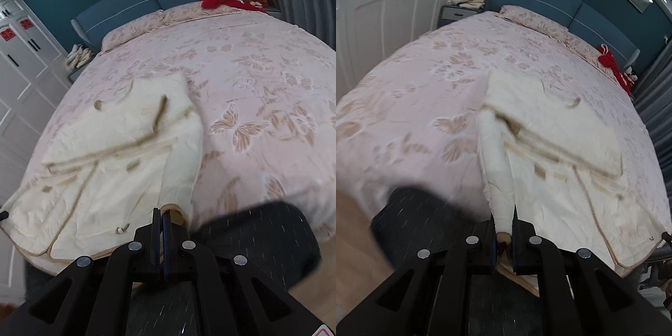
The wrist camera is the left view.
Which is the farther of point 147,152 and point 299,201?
point 147,152

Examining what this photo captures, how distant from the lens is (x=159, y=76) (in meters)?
0.533

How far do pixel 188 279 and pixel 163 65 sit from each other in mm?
696

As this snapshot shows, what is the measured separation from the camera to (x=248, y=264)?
0.062 m

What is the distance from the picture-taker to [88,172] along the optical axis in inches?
13.72

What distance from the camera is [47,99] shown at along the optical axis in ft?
4.415

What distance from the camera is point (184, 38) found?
716mm

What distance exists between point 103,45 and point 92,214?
163.9 cm

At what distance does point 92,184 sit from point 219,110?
32.5cm

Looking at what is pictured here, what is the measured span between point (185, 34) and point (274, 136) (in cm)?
89.2

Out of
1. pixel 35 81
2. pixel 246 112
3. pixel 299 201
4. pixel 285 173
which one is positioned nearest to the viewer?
pixel 299 201

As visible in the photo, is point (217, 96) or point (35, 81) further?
point (35, 81)

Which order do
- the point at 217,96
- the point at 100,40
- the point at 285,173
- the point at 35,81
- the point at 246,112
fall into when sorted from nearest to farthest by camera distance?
the point at 285,173
the point at 246,112
the point at 217,96
the point at 35,81
the point at 100,40

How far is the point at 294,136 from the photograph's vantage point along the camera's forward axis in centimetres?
24.6

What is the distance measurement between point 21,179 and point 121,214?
1.372m

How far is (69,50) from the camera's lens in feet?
5.111

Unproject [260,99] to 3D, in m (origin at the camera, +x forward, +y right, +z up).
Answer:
(0.322, 0.219, 0.163)

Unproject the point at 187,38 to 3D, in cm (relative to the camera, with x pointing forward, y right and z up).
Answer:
(69.2, 11.4, 70.0)

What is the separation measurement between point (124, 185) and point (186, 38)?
873 mm

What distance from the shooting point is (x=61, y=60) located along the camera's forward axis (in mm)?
1528

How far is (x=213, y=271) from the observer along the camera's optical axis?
0.060 meters

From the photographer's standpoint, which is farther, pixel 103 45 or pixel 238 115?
pixel 103 45

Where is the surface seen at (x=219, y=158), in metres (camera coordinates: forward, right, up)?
(0.291, 0.094, 0.017)
